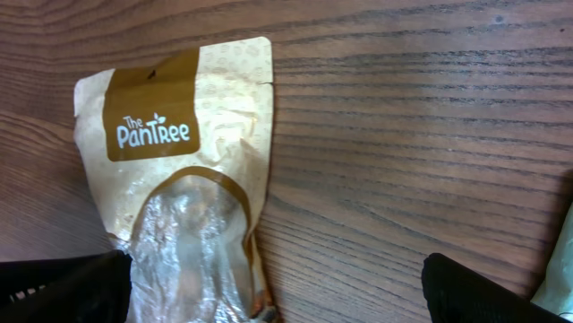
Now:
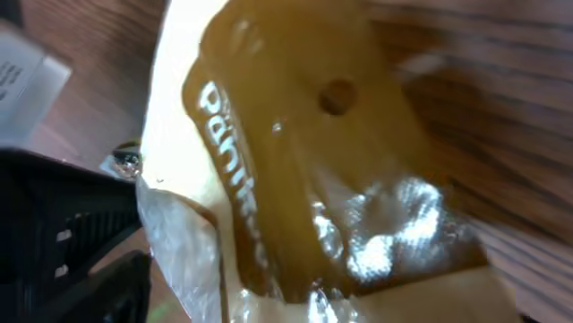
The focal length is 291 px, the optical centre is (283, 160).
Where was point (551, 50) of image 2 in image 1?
[381, 155]
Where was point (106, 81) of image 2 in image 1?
[73, 201]
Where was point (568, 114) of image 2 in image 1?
[399, 185]
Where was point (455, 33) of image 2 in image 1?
[335, 149]
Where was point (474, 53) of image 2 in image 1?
[347, 158]
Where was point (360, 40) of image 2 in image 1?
[283, 156]
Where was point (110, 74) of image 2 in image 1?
[78, 195]
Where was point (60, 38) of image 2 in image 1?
[17, 169]
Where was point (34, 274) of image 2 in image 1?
out of view
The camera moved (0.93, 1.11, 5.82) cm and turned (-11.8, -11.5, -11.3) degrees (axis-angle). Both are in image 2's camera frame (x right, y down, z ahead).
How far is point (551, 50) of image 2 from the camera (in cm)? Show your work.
Match in image 1: (381, 155)
Lens distortion: small
With the camera's turn undone = (381, 155) rotated by (11.8, 11.5, 11.3) degrees = (459, 119)
Disparity in x = 459 - 551 = -92 px
Pixels from centre = 459 - 283 = 176 px
Depth = (focal length × move right - pixels from centre × move ahead) / disparity = (291 × 0.93 - 176 × 5.82) / (-92) = (270.63 - 1024.32) / (-92) = -753.69 / (-92) = 8.2 cm
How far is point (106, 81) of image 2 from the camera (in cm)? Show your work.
Match in image 1: (73, 201)
Lens distortion: small
With the camera's turn undone = (73, 201) rotated by (11.8, 11.5, 11.3) degrees = (153, 108)
Disparity in x = 153 - 106 = 47 px
Pixels from centre = 153 - 283 = -130 px
Depth = (focal length × move right - pixels from centre × move ahead) / disparity = (291 × 0.93 - (-130) × 5.82) / 47 = (270.63 - (-756.6)) / 47 = 1027.23 / 47 = 21.9 cm
